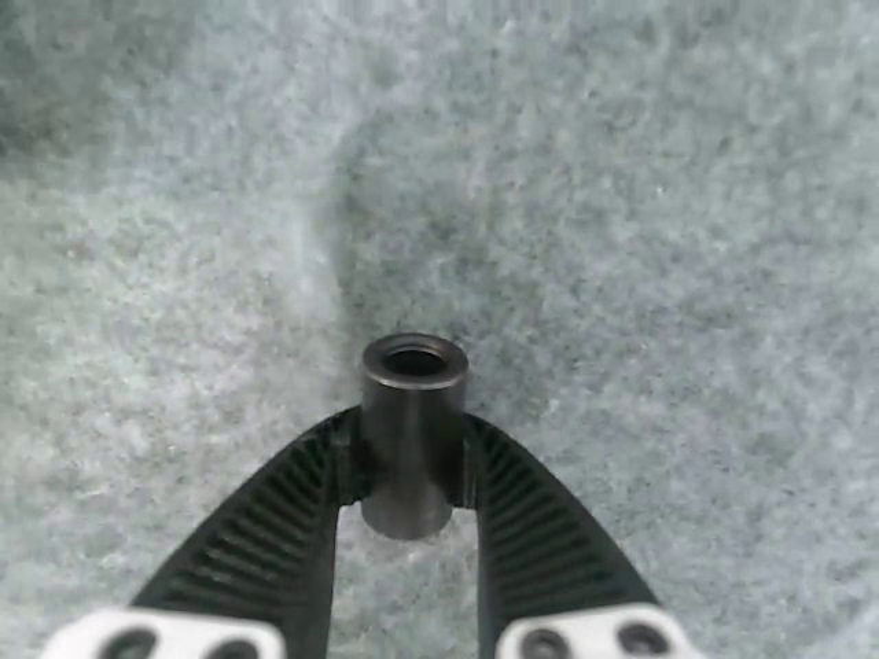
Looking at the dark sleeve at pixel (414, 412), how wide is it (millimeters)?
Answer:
19 millimeters.
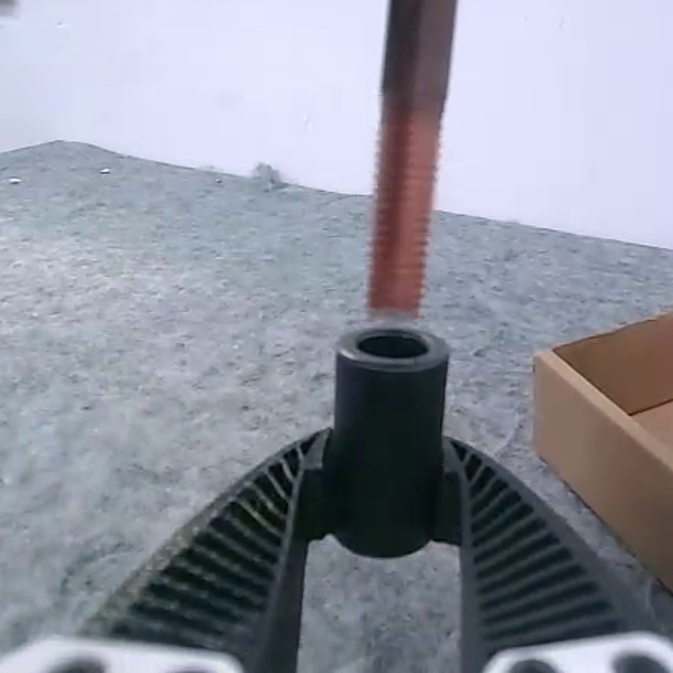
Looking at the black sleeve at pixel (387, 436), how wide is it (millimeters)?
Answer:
21 millimeters.
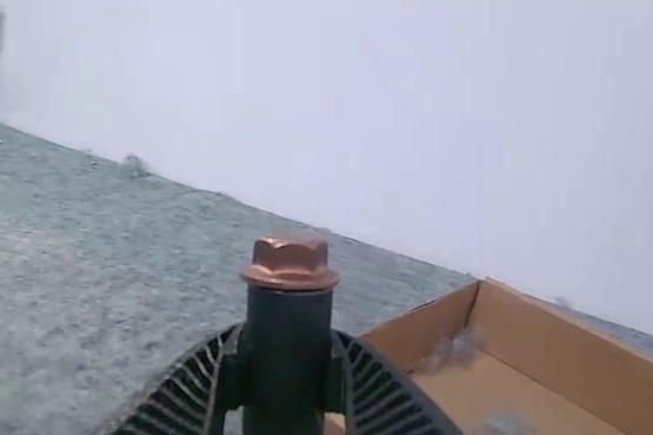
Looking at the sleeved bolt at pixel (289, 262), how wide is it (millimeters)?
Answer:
11 millimeters.
